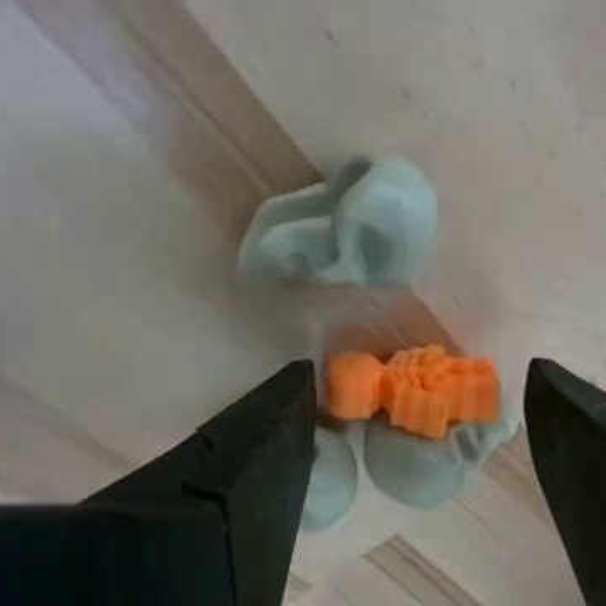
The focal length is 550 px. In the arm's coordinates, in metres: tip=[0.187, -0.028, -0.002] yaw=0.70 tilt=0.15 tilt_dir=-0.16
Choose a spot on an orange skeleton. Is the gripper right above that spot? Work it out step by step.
Orange skeleton: pixel (435, 389)
Going straight down, the gripper lands at: (432, 393)
Gap right in the picture ≈ 0.000 m
Gap up in the picture ≈ 0.001 m
Picture right, in the arm's axes = (cos(yaw), sin(yaw)) = (cos(0.70), sin(0.70)) = (0.765, 0.644)
Picture up, in the arm's axes = (-sin(yaw), cos(yaw)) = (-0.644, 0.765)
Move = gap right × picture right + gap up × picture up = 0.000 × (0.765, 0.644) + 0.001 × (-0.644, 0.765) = (-0.001, 0.001) m
Goal = tip + move = (0.187, -0.028) + (-0.001, 0.001) = (0.186, -0.027) m
Distance to move = √((-0.001)² + 0.001²) = 0.001 m
Lined up (within 0.02 m)? 0.001 < 0.02, so yes
